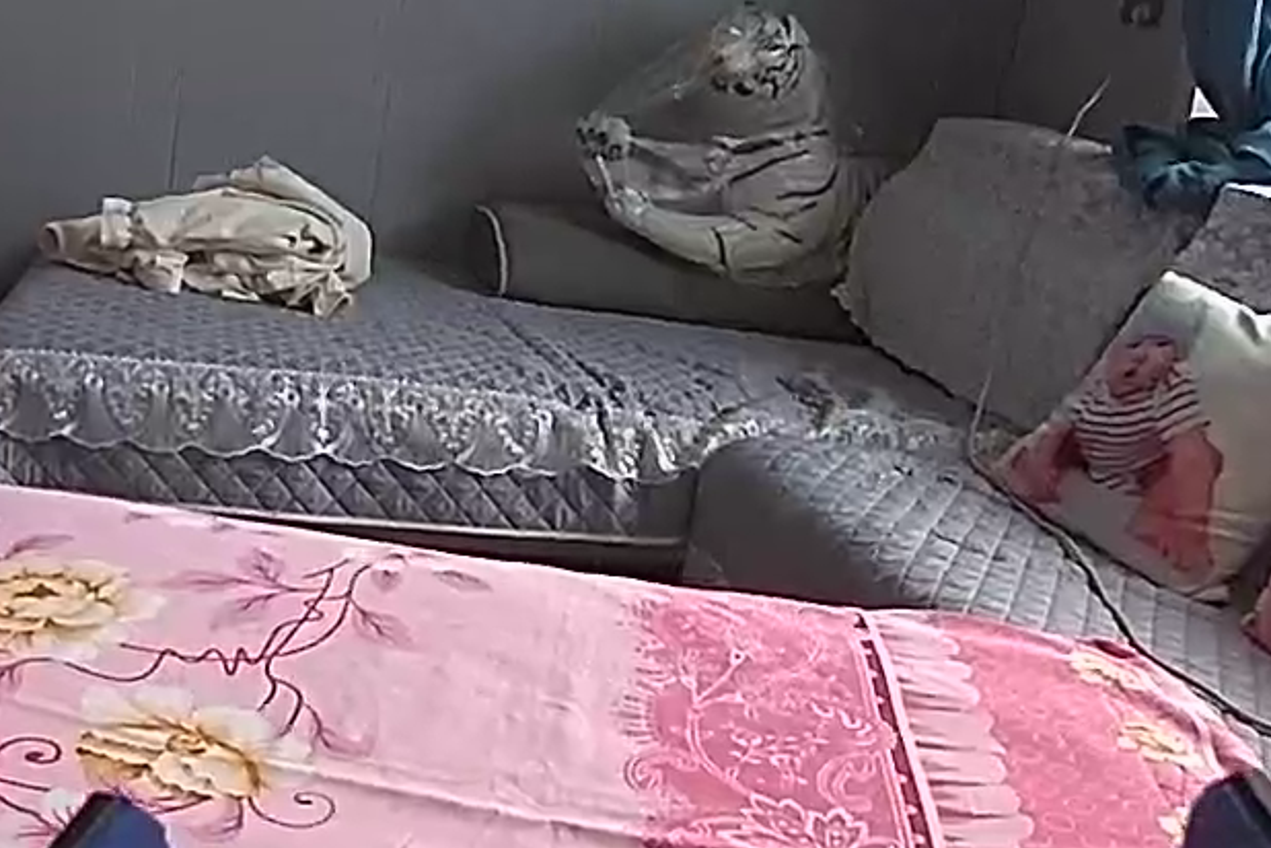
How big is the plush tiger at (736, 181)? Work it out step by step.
Actual size ≈ 49.2 cm
Endpoints: (672, 52), (787, 282)
Apparent size = sqrt((787 - 672)^2 + (282 - 52)^2) = 257 px
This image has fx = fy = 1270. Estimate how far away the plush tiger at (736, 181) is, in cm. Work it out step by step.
Depth = focal length * actual size / apparent size = 1270 * 49.2 / 257 = 243.1 cm
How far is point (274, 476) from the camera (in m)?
1.447
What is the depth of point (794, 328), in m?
2.408
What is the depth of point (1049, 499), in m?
1.520
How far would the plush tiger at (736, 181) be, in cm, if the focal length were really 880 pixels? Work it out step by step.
Depth = focal length * actual size / apparent size = 880 * 49.2 / 257 = 168.5 cm
